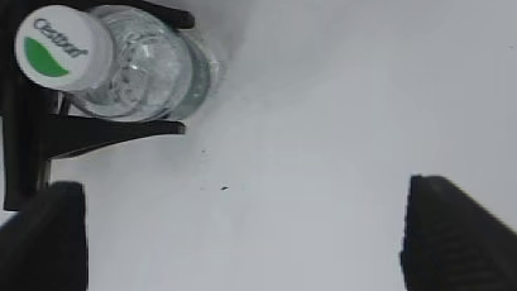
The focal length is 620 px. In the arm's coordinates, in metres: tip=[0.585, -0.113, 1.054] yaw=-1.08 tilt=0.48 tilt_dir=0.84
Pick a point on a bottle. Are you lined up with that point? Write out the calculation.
Bottle: at (86, 60)
Where the gripper would land: (314, 147)
Error right in the picture ≈ -0.081 m
Error up in the picture ≈ 0.043 m
Picture right, in the arm's axes = (cos(yaw), sin(yaw)) = (cos(-1.08), sin(-1.08)) = (0.471, -0.882)
Picture up, in the arm's axes = (-sin(yaw), cos(yaw)) = (0.882, 0.471)
Move = error right × picture right + error up × picture up = -0.081 × (0.471, -0.882) + 0.043 × (0.882, 0.471) = (0.000, 0.092) m
Target = tip + move = (0.585, -0.113) + (0.000, 0.092) = (0.585, -0.021) m
Distance to move = √(0.000² + 0.092²) = 0.092 m
Lined up (within 0.02 m)? 0.092 ≥ 0.02, so no
